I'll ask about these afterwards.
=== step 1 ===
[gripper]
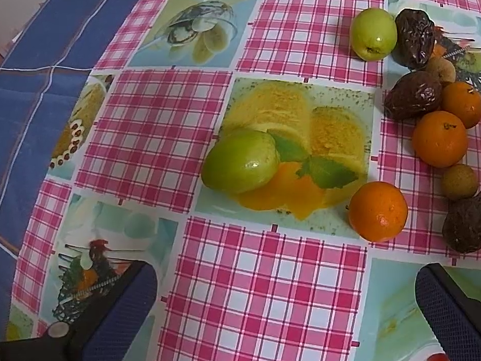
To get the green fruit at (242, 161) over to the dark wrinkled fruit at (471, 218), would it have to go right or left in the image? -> right
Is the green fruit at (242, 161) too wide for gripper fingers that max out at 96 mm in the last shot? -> no
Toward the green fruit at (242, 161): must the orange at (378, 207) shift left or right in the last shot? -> left
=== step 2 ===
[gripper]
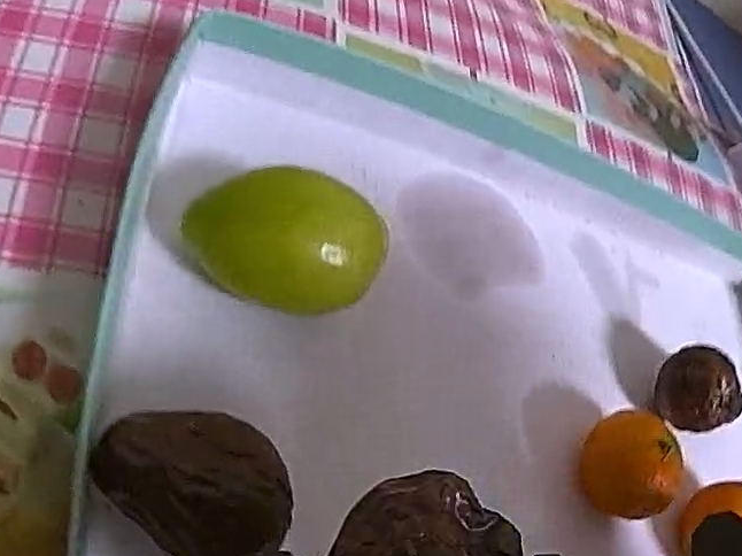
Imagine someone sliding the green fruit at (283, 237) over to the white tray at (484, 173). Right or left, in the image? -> right
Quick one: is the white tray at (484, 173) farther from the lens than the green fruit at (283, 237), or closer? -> farther
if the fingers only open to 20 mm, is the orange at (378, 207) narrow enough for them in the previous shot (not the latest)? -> no
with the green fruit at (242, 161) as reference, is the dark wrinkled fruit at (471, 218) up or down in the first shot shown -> down
